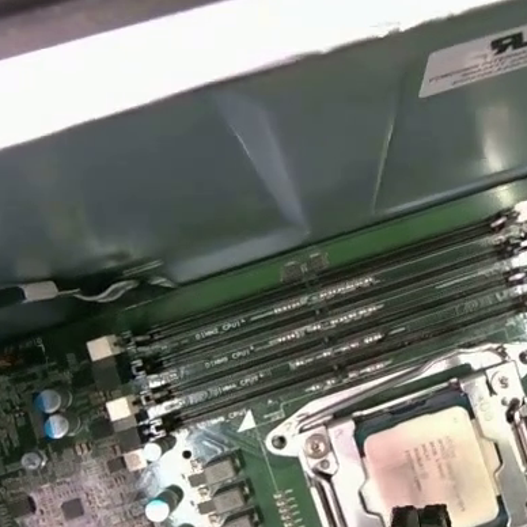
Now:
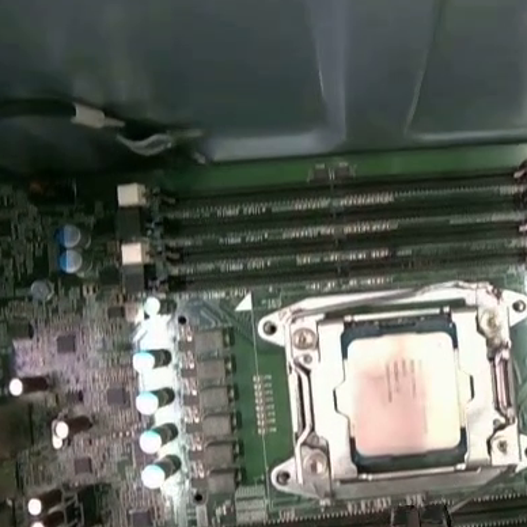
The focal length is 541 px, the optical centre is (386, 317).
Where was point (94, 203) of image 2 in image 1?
[66, 357]
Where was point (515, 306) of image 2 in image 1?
[522, 357]
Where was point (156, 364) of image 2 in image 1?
[171, 508]
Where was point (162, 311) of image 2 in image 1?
[164, 450]
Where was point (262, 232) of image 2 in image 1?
[247, 346]
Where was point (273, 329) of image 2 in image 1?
[283, 441]
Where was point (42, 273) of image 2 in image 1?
[30, 443]
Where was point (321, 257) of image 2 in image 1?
[313, 356]
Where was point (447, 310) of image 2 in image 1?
[455, 380]
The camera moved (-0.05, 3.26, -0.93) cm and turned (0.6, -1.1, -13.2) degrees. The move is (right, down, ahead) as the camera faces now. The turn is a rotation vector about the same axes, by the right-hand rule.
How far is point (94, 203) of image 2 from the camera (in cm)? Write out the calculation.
In image 1: (66, 357)
Lens distortion: small
Without the rotation = (66, 357) rotated by (-0.6, 1.1, 13.2) degrees = (78, 290)
Disparity in y = 290 − 203 = 87 px
Pixels from centre = 290 − 317 = -27 px
Depth = (focal length × move down − pixels from centre × move ahead) ÷ disparity = (541 × 3.26 − (-27) × (-0.93)) ÷ 87 = (1763.66 − 25.11) ÷ 87 = 1738.55 ÷ 87 = 20.0 cm
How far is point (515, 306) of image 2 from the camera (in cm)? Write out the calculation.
In image 1: (522, 357)
Lens distortion: small
Without the rotation = (522, 357) rotated by (-0.6, 1.1, 13.2) degrees = (520, 394)
Disparity in y = 394 − 306 = 88 px
Pixels from centre = 394 − 317 = 77 px
Depth = (focal length × move down − pixels from centre × move ahead) ÷ disparity = (541 × 3.26 − 77 × (-0.93)) ÷ 88 = (1763.66 − (-71.61)) ÷ 88 = 1835.27 ÷ 88 = 20.9 cm
